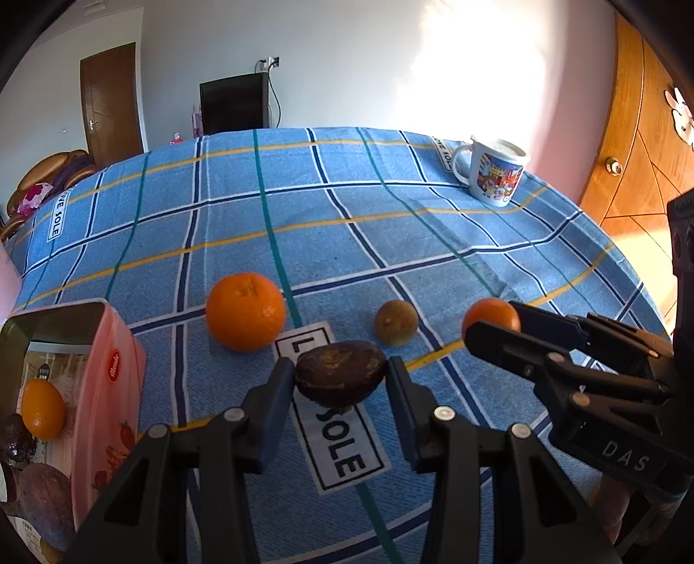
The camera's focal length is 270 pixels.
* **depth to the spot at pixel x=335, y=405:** 10.8 cm
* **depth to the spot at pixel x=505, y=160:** 28.3 cm
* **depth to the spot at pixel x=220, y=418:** 7.3 cm
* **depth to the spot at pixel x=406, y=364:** 15.0 cm
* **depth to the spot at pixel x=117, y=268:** 18.2 cm
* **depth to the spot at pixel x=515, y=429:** 6.3 cm
